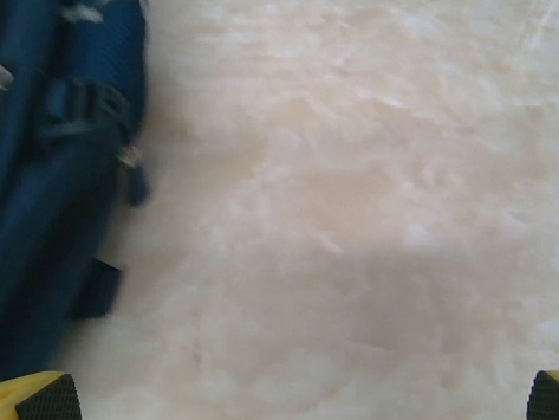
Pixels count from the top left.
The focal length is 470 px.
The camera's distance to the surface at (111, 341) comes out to 23.6 cm.
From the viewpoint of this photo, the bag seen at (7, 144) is 19.6 cm away.
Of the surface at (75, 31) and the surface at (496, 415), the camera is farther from the surface at (75, 31).
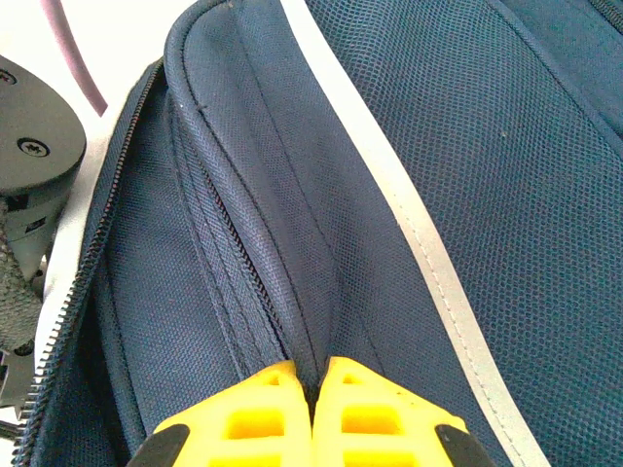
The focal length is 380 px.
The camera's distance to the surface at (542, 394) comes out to 13.1 cm.
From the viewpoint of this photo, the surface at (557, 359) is 13.3 cm away.
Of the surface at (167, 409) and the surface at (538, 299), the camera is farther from the surface at (538, 299).
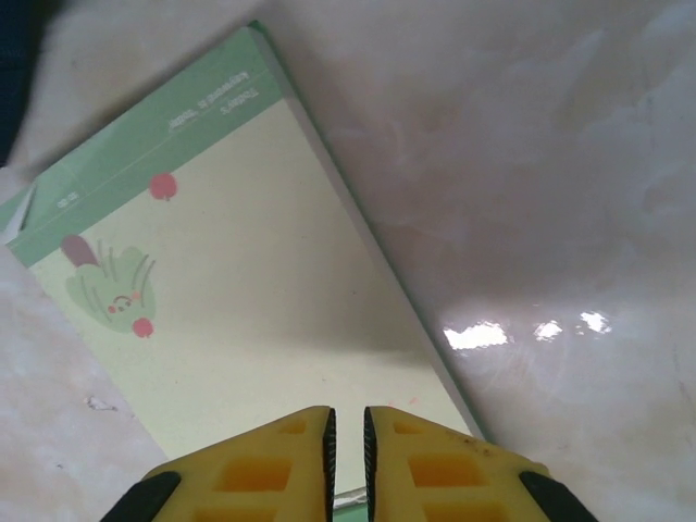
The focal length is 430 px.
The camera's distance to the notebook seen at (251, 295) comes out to 11.5 cm.
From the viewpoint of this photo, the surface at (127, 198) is 11.0 cm away.
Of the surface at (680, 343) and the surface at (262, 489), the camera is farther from the surface at (680, 343).
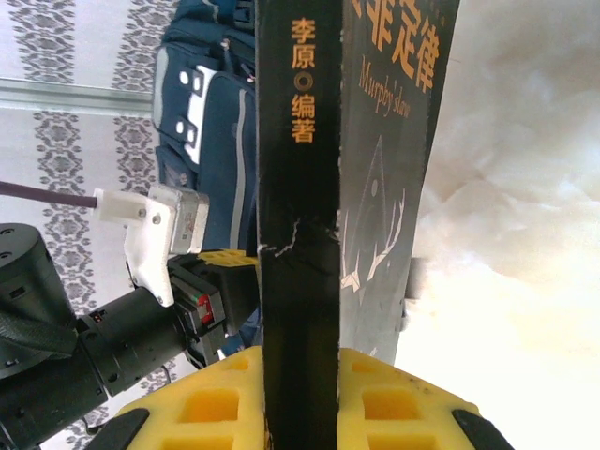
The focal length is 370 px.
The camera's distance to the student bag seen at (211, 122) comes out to 38.6 cm.
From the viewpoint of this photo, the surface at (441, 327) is 24.3 cm away.
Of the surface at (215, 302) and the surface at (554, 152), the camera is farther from the surface at (215, 302).
